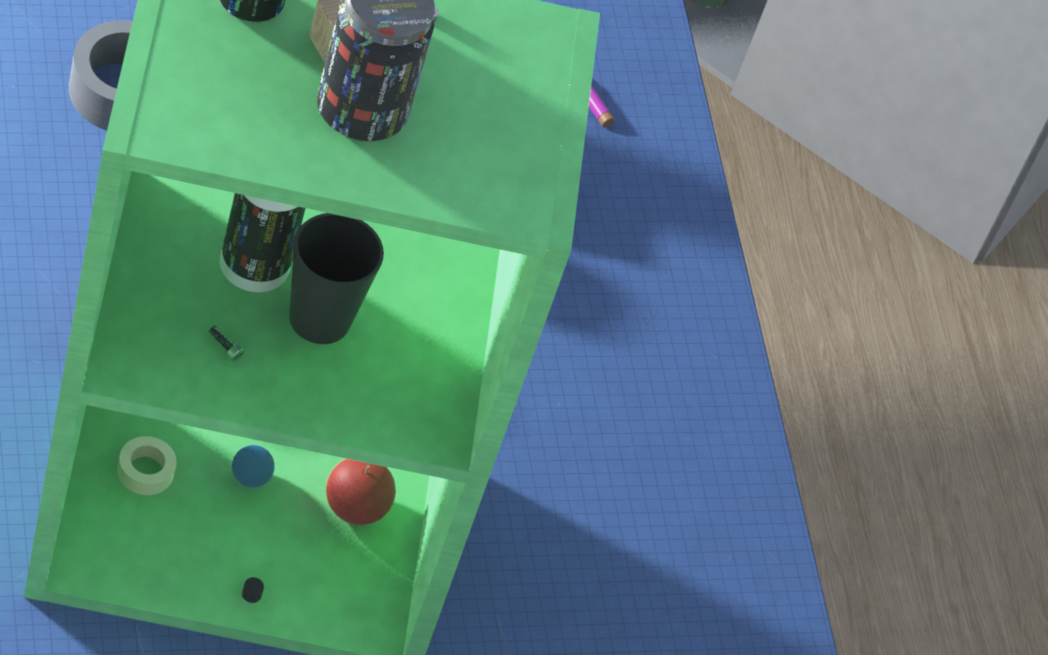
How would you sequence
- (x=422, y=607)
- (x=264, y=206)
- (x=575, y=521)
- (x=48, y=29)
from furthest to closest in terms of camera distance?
(x=48, y=29), (x=575, y=521), (x=422, y=607), (x=264, y=206)

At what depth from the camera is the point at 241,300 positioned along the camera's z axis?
2.947m

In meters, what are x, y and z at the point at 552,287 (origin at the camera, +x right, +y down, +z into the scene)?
(0.022, -0.031, 2.684)

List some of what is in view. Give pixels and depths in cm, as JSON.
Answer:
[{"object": "cap", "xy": [252, 589], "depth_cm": 313.3}, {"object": "ball", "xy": [253, 466], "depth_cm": 318.7}]

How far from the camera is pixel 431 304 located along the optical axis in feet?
9.798

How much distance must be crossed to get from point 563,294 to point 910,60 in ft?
4.367

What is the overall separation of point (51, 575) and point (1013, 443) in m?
1.872

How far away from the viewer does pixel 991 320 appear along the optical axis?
4762mm

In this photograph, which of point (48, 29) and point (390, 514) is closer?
point (390, 514)

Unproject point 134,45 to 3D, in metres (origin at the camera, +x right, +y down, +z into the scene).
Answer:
(-0.301, -0.218, 2.675)

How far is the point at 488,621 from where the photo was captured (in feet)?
10.514

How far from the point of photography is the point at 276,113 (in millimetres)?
2665

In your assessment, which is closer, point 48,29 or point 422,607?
point 422,607

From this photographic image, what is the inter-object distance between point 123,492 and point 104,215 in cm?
56.7

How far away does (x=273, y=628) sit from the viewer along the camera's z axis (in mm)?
3132

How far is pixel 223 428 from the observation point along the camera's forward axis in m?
2.879

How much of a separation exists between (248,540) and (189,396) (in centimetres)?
33.5

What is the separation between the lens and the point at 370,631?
3.151m
